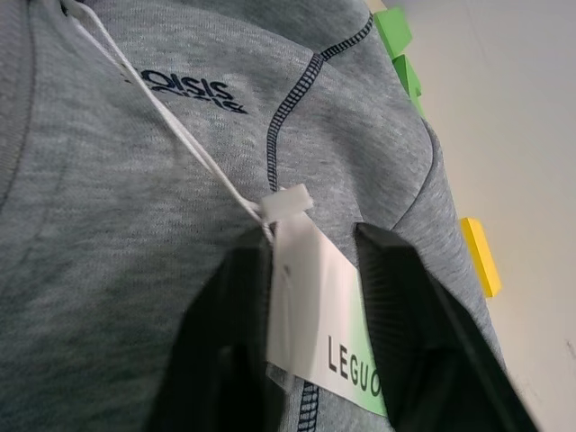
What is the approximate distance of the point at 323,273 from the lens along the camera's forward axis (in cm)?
11.7

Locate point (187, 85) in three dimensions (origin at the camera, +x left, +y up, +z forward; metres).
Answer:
(0.033, 0.046, 0.123)

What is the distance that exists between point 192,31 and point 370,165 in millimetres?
91

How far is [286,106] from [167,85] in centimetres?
5.1

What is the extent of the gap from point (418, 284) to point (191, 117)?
8.8 centimetres

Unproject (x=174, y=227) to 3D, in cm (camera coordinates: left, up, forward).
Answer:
(3.1, -0.3, 10.1)

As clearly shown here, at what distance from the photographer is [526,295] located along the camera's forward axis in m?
0.492

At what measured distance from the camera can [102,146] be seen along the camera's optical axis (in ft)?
0.314

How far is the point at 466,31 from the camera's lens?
618 mm

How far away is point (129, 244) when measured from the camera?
92 millimetres

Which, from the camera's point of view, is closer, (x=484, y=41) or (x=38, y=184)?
(x=38, y=184)

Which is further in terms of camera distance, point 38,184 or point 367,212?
point 367,212

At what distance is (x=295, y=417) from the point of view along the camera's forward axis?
10.3 cm

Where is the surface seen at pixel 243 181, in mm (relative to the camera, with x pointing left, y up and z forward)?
(14, 12, 121)

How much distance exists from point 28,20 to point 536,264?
59.2 cm

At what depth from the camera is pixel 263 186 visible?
0.127m

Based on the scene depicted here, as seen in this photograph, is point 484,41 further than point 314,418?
Yes

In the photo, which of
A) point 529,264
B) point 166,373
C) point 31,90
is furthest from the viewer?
point 529,264

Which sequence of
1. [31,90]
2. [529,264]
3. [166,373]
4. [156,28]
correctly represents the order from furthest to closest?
1. [529,264]
2. [156,28]
3. [31,90]
4. [166,373]

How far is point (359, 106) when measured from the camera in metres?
0.157

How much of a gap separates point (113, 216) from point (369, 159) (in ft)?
0.361

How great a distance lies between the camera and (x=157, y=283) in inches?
3.67

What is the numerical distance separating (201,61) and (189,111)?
25 millimetres
